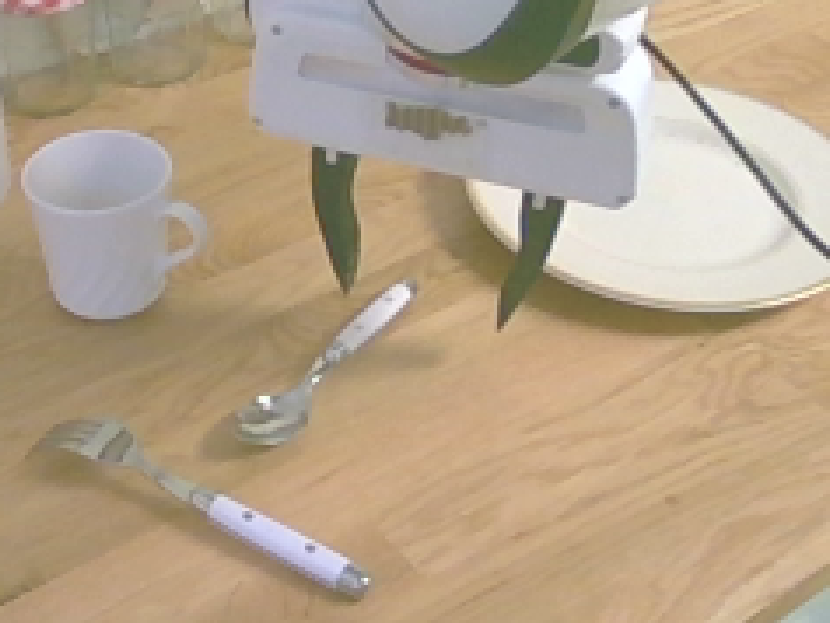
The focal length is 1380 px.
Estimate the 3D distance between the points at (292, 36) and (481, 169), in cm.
11.3
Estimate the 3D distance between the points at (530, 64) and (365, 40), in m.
0.186
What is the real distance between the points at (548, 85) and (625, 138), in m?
0.043
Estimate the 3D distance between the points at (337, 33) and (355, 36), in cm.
0.9
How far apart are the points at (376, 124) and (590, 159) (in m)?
0.106
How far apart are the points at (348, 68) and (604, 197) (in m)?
0.137
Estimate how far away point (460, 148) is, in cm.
67.0
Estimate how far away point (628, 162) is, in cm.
63.3
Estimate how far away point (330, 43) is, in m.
0.666
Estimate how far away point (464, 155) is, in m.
0.671
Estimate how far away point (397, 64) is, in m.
0.647
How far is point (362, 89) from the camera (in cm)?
67.4
